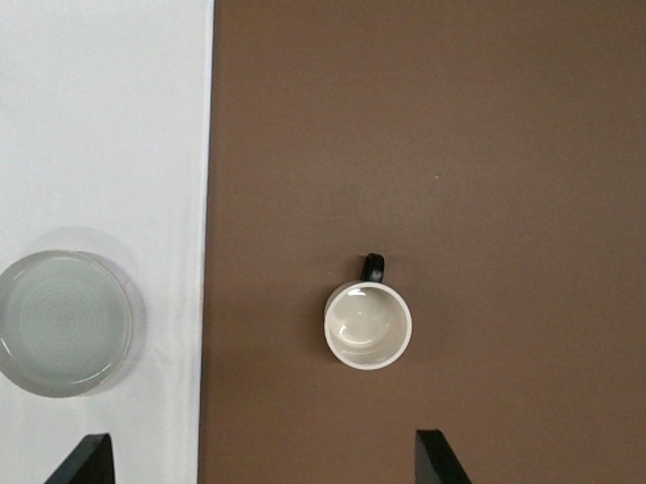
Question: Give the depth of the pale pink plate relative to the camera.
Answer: No pale pink plate in this image

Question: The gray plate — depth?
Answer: About 616 millimeters

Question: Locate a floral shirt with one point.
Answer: No floral shirt visible

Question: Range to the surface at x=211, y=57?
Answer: About 627 millimeters

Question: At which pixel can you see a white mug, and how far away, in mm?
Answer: x=369, y=327, 628 millimeters

